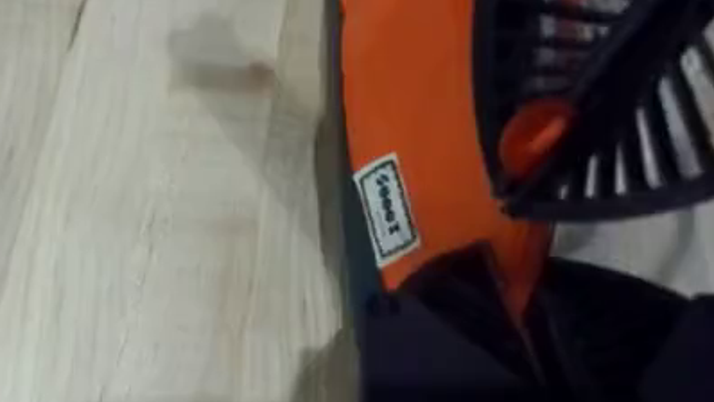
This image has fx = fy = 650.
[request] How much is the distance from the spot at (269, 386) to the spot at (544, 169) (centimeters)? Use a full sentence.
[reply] Going straight from the spot at (269, 386) to the spot at (544, 169) covers 15.3 cm.
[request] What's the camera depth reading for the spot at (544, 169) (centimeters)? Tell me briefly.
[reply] The scene depth at the spot at (544, 169) is 14.3 cm.
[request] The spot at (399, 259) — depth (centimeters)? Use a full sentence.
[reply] The spot at (399, 259) has a depth from the camera of 20.6 cm.
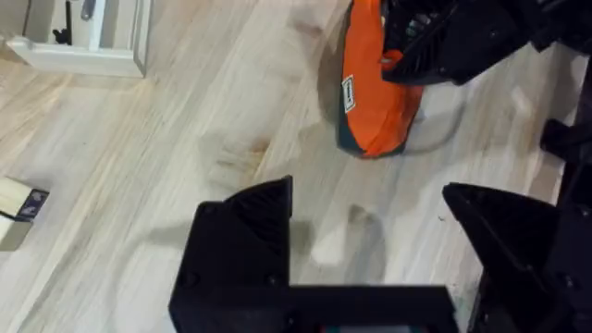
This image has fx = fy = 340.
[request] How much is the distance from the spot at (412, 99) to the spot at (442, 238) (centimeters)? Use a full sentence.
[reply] Going straight from the spot at (412, 99) to the spot at (442, 238) covers 17.2 cm.
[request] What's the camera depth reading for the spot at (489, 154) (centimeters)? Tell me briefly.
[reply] The scene depth at the spot at (489, 154) is 42.9 cm.
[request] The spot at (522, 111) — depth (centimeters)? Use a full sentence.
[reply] The spot at (522, 111) has a depth from the camera of 45.0 cm.
